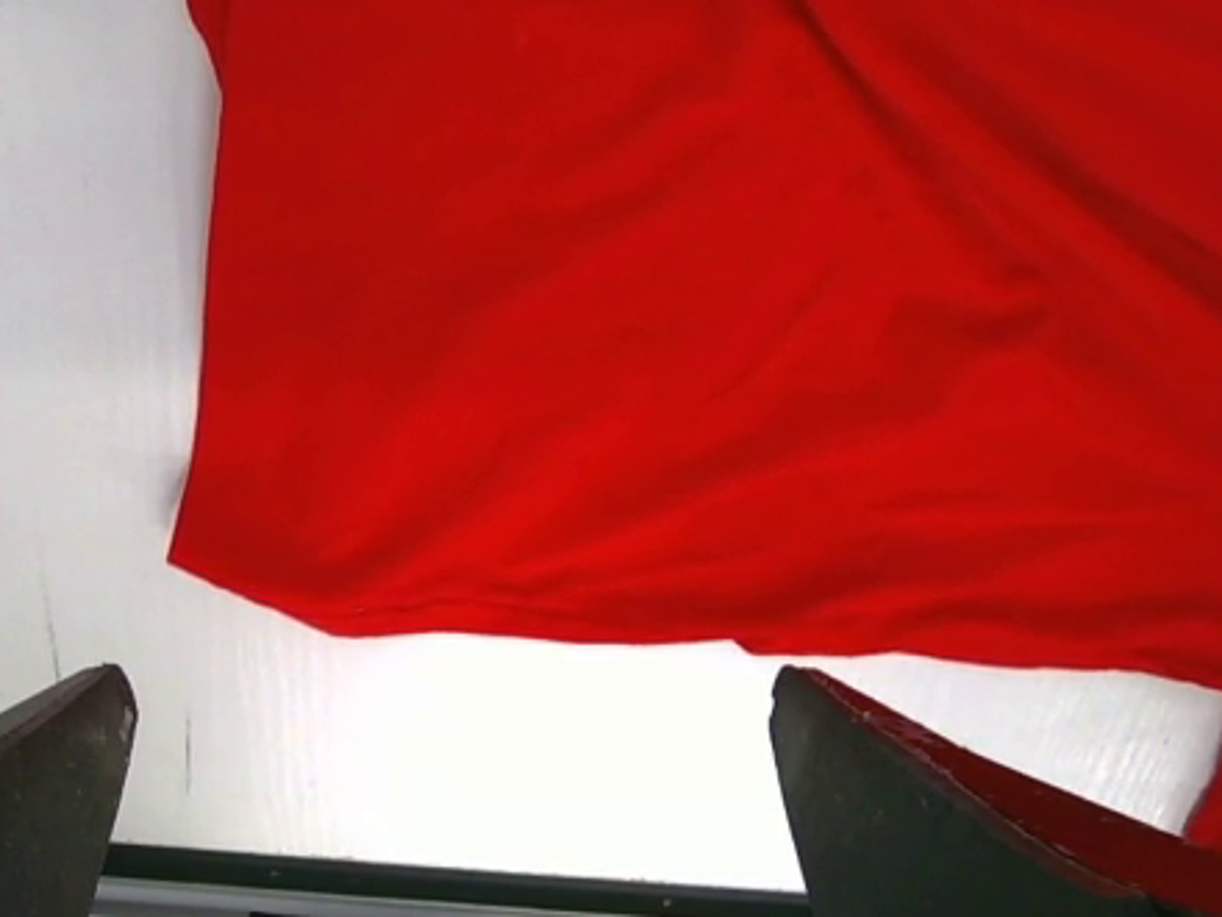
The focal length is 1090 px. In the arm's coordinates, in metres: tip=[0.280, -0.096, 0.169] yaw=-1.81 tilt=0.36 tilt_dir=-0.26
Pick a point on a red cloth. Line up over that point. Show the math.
Red cloth: at (801, 265)
Where the gripper would land: (451, 330)
Error right in the image: about 0.089 m
Error up in the image: about 0.016 m
Image right, in the arm's axes = (cos(yaw), sin(yaw)) = (cos(-1.81), sin(-1.81)) = (-0.237, -0.972)
Image up, in the arm's axes = (-sin(yaw), cos(yaw)) = (0.972, -0.237)
Move = error right * image right + error up * image up = 0.089 * (-0.237, -0.972) + 0.016 * (0.972, -0.237) = (-0.006, -0.090) m
Goal = tip + move = (0.280, -0.096) + (-0.006, -0.090) = (0.274, -0.186) m
Length of the move = sqrt((-0.006)^2 + (-0.090)^2) = 0.090 m
Lined up already (within 0.02 m)? 0.090 >= 0.02, so no
